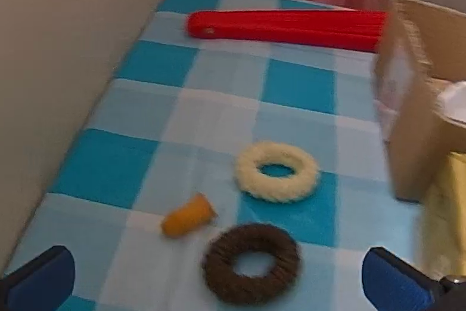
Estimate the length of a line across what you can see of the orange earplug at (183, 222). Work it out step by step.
Actual size ≈ 2.9 cm
Endpoints: (164, 236), (211, 203)
Apparent size = √((211 - 164)² + (236 - 203)²) = 57 px
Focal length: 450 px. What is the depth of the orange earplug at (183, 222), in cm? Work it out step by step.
Distance = focal length × actual size / apparent size = 450 × 2.9 / 57 = 22.9 cm
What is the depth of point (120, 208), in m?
0.238
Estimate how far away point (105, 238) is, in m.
0.223
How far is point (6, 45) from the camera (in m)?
0.180
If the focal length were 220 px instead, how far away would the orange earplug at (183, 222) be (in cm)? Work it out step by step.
Distance = focal length × actual size / apparent size = 220 × 2.9 / 57 = 11.2 cm
